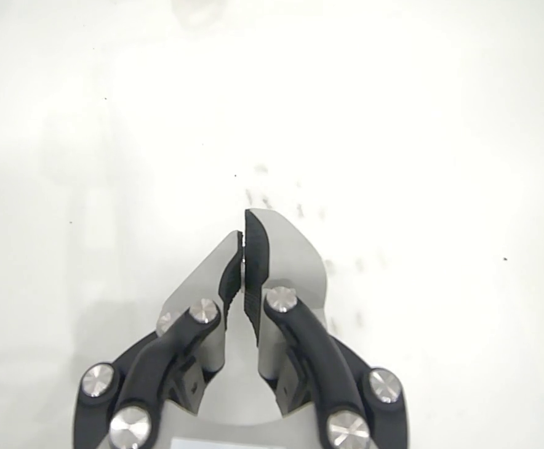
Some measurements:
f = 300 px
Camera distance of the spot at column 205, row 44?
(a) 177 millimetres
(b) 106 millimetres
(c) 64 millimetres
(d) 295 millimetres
(a)
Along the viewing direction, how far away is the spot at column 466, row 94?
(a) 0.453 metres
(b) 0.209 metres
(b)
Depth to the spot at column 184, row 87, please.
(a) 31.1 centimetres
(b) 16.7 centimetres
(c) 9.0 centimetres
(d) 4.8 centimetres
(b)
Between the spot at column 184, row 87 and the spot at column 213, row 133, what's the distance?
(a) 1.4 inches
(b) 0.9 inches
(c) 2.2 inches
(a)
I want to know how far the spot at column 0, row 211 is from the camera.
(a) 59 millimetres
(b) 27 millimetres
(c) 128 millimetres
(c)
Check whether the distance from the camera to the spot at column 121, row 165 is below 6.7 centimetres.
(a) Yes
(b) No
(b)
